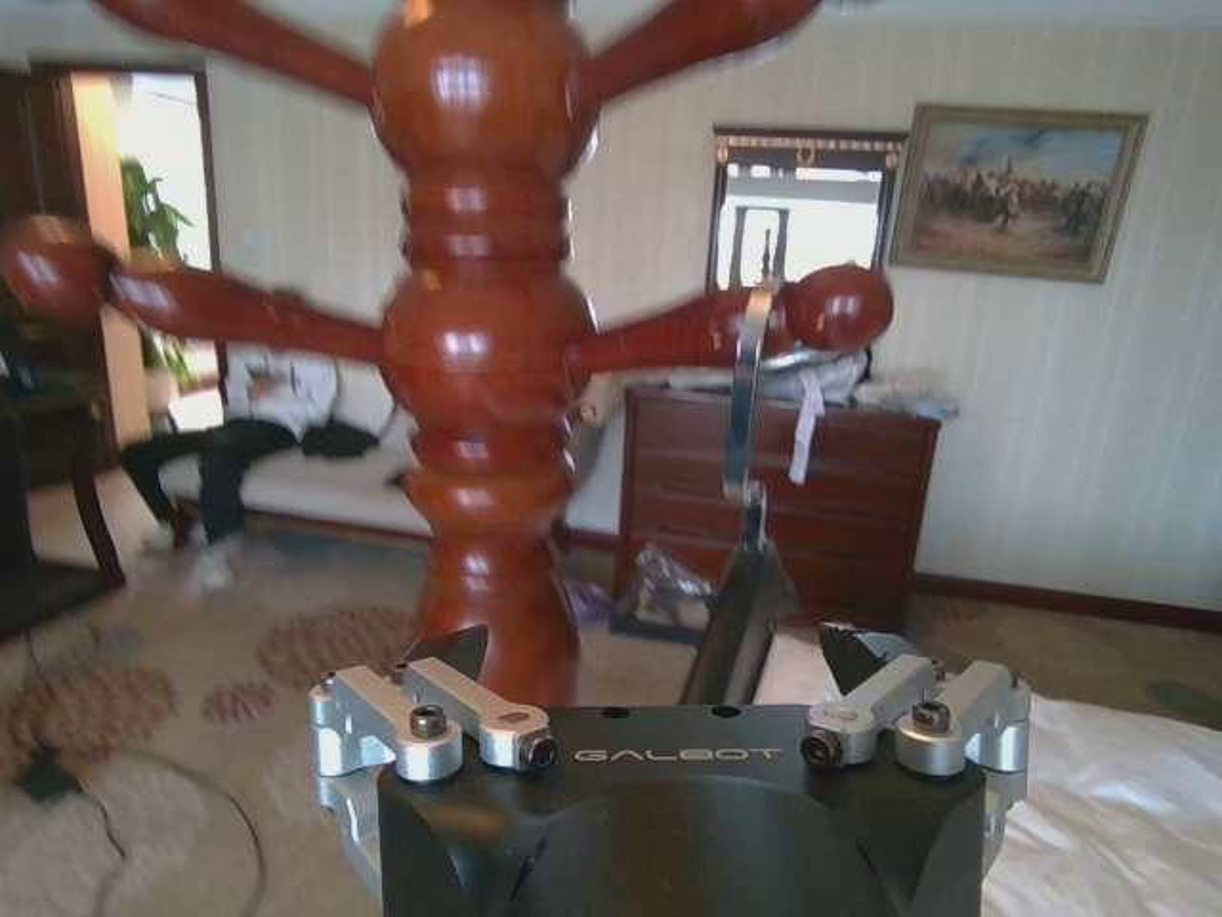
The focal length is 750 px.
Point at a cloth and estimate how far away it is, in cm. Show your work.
Position in the image: (273, 386)
Edge pixels: (227, 385), (334, 401)
Size in pixels = √((334 − 227)² + (401 − 385)²) = 108 px
Physical size ≈ 49.7 cm
Depth = focal length × physical size ÷ size in pixels = 750 × 49.7 ÷ 108 = 345.1 cm
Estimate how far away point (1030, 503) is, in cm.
322.4
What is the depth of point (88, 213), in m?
3.906
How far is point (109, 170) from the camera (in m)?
4.044
